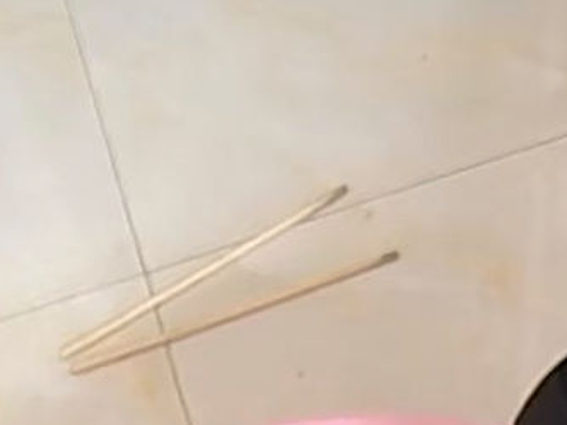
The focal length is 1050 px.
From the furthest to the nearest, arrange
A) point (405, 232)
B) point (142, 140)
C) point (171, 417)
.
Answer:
point (142, 140) > point (405, 232) > point (171, 417)

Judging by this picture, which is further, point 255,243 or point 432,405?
point 255,243

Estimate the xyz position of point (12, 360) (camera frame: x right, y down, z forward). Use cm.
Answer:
(-14.9, 8.2, 59.2)

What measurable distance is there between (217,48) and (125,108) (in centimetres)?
7.6

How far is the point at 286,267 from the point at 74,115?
0.629ft

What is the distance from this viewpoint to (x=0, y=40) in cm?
74.1

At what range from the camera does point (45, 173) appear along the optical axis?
67.5 centimetres

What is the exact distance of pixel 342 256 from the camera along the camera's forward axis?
60.4cm

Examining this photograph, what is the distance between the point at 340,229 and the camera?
0.618 meters

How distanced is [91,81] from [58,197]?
0.092 m

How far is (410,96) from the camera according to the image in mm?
663

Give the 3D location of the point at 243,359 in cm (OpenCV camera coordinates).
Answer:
(-2.2, 8.0, 57.5)

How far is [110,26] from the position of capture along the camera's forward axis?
2.424ft

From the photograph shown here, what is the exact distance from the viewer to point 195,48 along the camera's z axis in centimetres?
71.6

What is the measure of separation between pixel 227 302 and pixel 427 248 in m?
0.118

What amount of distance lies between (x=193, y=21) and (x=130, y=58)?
54 mm

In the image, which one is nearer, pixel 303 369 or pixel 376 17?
pixel 303 369

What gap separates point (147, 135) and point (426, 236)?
0.626 ft

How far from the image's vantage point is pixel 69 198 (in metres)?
0.662

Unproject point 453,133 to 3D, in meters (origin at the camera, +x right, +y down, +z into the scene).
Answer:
(0.105, -0.049, 0.644)

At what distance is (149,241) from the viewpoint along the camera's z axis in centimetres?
63.4

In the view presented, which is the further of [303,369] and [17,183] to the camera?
[17,183]

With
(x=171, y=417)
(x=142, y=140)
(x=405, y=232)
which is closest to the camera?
(x=171, y=417)
